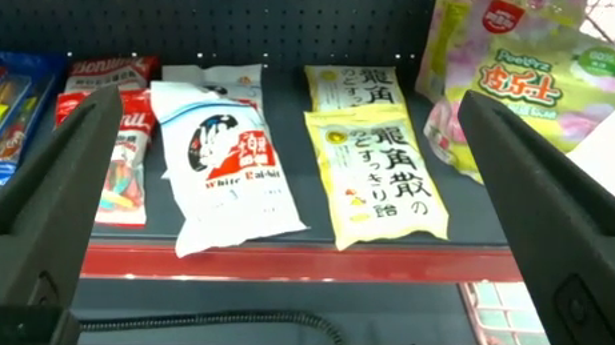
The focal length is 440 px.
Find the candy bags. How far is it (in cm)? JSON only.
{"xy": [228, 163], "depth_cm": 45.7}
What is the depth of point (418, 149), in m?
0.52
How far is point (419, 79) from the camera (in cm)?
59.5
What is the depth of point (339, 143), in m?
0.51
